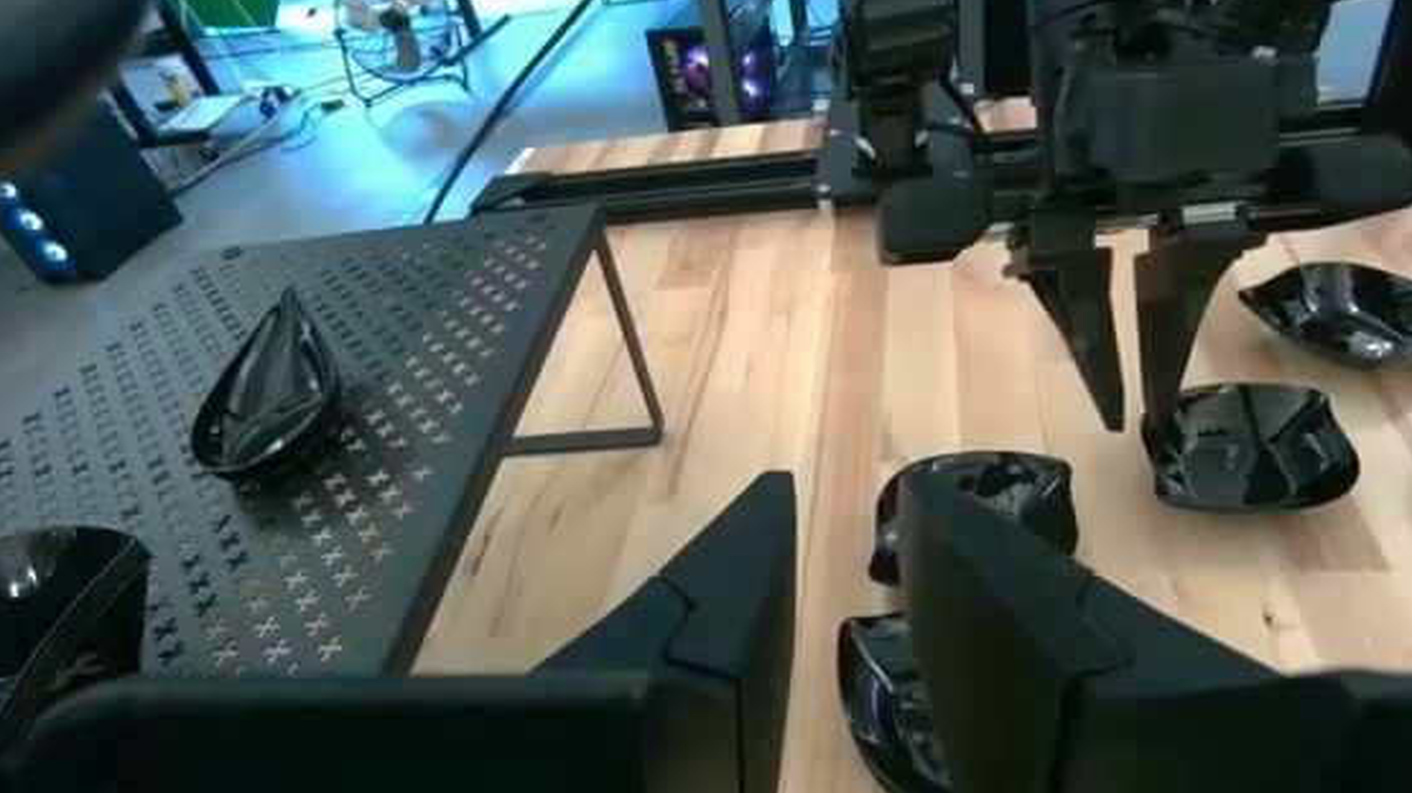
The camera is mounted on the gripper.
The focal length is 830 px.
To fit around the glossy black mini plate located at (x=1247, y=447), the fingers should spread 8.9 cm.
